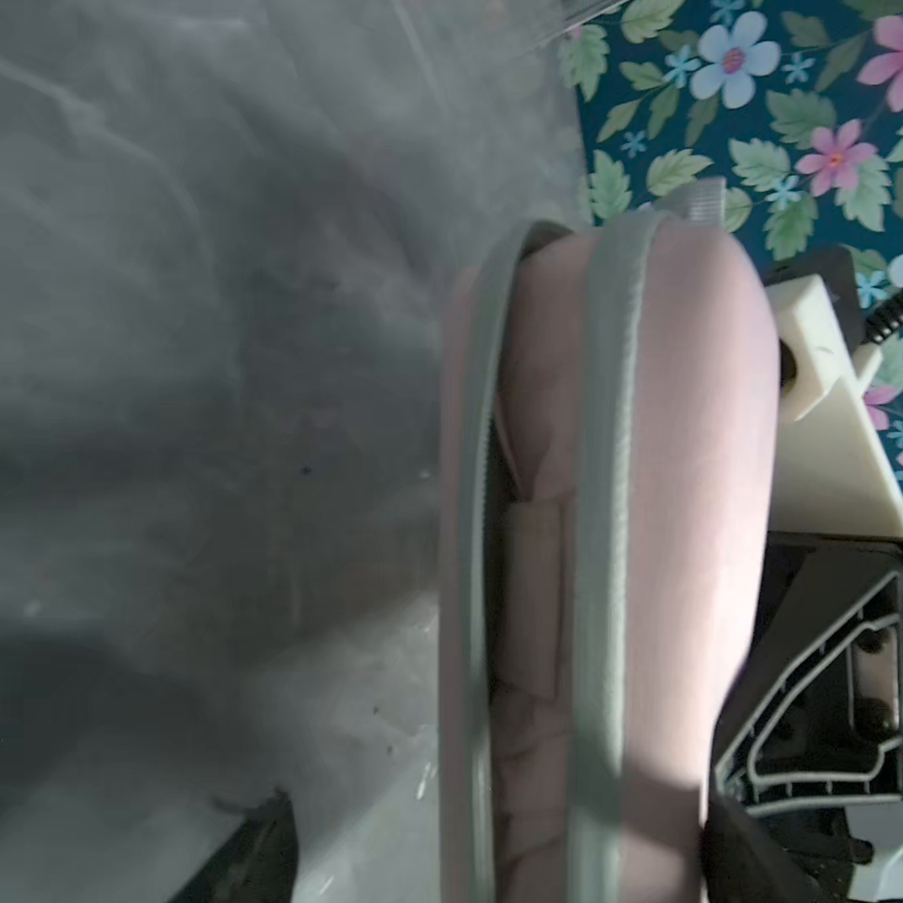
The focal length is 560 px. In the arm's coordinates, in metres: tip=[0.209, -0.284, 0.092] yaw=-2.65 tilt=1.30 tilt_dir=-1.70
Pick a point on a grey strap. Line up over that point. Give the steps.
Grey strap: at (616, 279)
Going straight down, the gripper lands at: (180, 817)
Error right in the picture ~ -0.035 m, ignoring height (the point only appears right of the landing spot because of the viewpoint)
Error up in the picture ~ 0.068 m
Picture right, in the arm's axes = (cos(yaw), sin(yaw)) = (cos(-2.65), sin(-2.65)) = (-0.882, -0.472)
Picture up, in the arm's axes = (-sin(yaw), cos(yaw)) = (0.472, -0.882)
Move = error right * picture right + error up * picture up = -0.035 * (-0.882, -0.472) + 0.068 * (0.472, -0.882) = (0.063, -0.043) m
Goal = tip + move = (0.209, -0.284) + (0.063, -0.043) = (0.272, -0.327) m
Length of the move = sqrt(0.063**2 + (-0.043)**2) = 0.076 m
Lined up before the move (within 0.02 m)? 0.076 >= 0.02, so no
